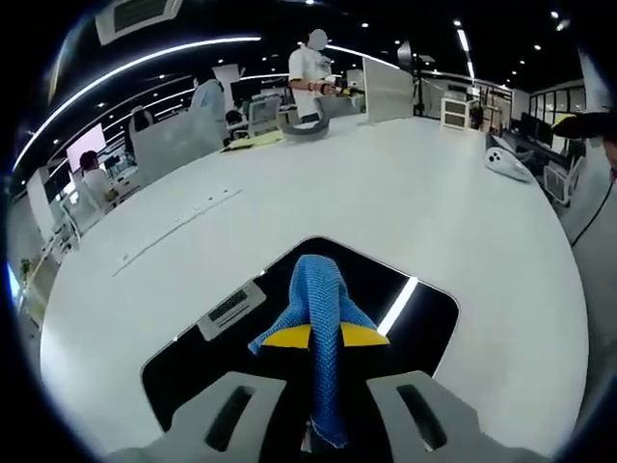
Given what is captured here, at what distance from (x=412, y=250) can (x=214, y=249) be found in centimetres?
21.9

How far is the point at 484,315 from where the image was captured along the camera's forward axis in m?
0.115

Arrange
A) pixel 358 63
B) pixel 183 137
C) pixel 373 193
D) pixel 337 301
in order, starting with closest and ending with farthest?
pixel 337 301, pixel 373 193, pixel 183 137, pixel 358 63

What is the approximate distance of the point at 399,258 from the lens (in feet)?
0.590

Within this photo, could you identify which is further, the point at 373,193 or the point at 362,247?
the point at 373,193

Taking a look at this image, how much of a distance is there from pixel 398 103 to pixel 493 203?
1.158 meters

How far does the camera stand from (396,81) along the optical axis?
938 millimetres

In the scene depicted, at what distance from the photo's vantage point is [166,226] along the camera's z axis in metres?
0.286

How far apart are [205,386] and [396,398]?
12.4 cm

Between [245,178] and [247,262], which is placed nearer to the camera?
[247,262]

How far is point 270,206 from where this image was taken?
284mm

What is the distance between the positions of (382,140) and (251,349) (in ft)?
2.077

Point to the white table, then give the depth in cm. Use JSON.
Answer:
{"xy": [386, 183], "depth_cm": 30.8}

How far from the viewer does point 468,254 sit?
0.558ft

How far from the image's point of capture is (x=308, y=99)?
124.7 centimetres

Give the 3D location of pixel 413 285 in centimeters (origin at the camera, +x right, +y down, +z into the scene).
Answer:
(7.5, 4.0, 14.9)

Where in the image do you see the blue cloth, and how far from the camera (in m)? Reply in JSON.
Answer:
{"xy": [318, 299], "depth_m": 0.116}

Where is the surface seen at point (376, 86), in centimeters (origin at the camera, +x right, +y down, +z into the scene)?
(29.1, -77.2, 81.5)

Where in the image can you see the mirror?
(424, 333)

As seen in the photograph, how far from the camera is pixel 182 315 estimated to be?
0.481 feet
